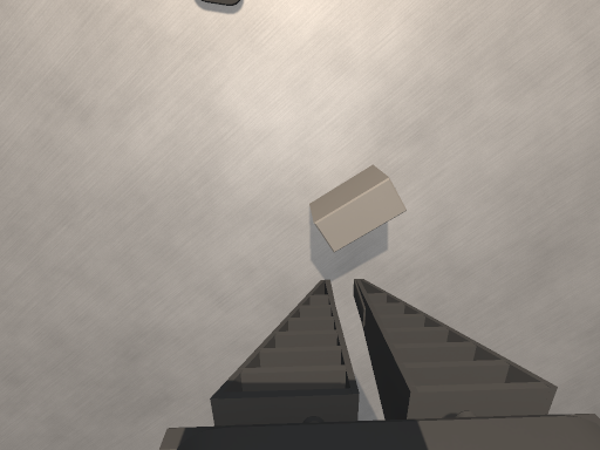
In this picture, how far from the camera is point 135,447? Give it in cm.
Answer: about 29.4cm
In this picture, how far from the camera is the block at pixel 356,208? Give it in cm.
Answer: about 17.9cm
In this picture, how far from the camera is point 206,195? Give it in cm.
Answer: about 21.0cm
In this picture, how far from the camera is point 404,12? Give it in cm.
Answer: about 17.7cm
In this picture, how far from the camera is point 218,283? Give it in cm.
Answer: about 23.5cm
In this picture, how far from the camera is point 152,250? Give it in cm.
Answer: about 22.3cm
